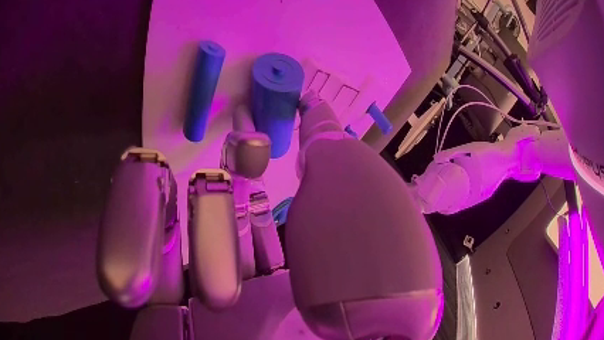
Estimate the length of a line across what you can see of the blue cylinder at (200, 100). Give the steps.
Actual size ≈ 4.9 cm
Endpoints: (192, 141), (213, 42)
Apparent size = sqrt((213 - 192)^2 + (141 - 42)^2) = 101 px
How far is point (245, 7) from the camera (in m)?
0.09
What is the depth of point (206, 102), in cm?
9.8
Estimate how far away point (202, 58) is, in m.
0.08
